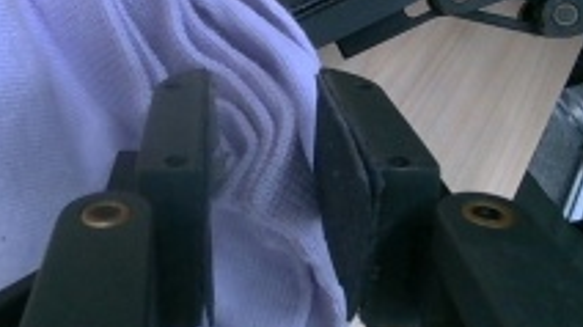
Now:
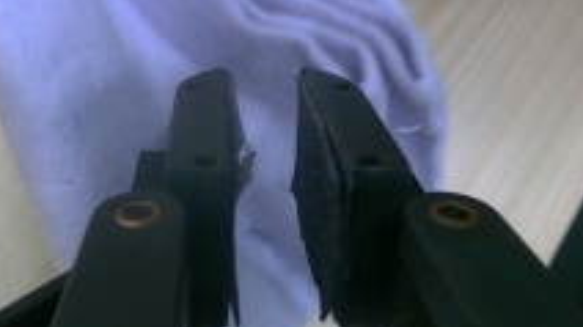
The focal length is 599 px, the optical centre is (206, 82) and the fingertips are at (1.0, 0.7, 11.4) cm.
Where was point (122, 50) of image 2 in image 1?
[58, 108]
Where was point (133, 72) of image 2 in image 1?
[68, 130]
